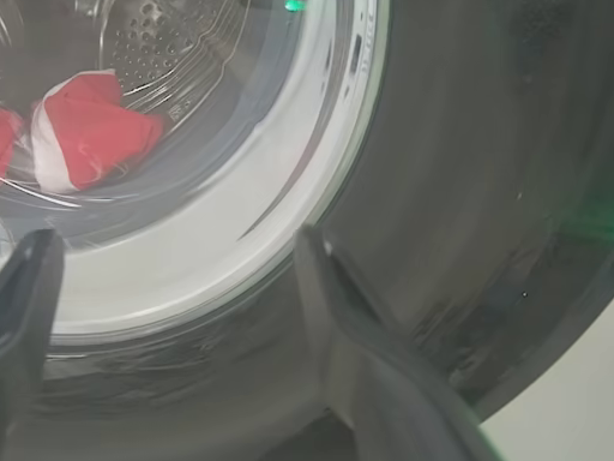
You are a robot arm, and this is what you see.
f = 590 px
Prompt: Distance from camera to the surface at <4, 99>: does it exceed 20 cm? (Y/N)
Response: Y

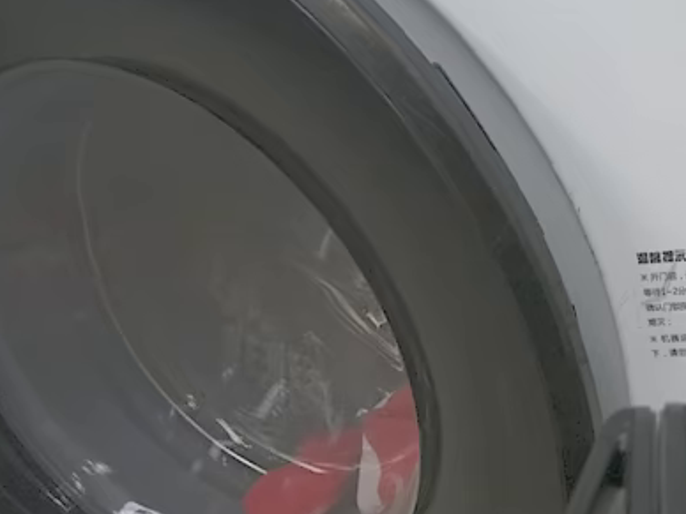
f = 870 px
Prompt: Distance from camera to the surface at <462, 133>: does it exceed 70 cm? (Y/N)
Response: N

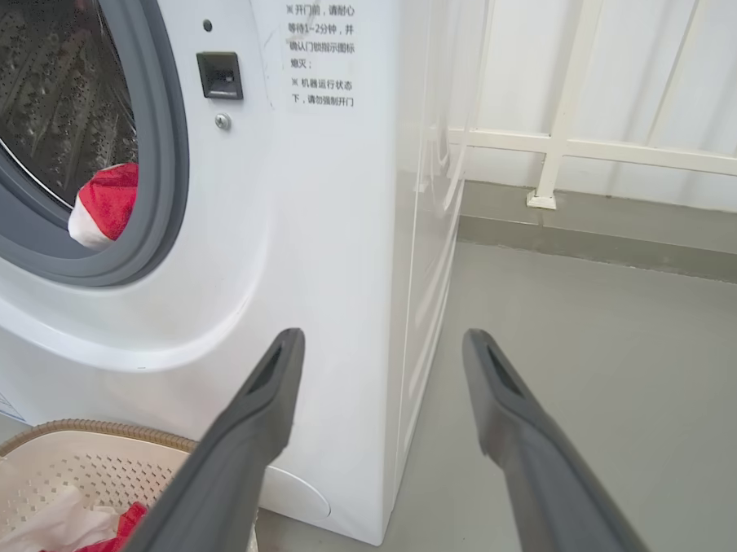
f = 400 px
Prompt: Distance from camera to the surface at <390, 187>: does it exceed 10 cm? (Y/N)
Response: Y

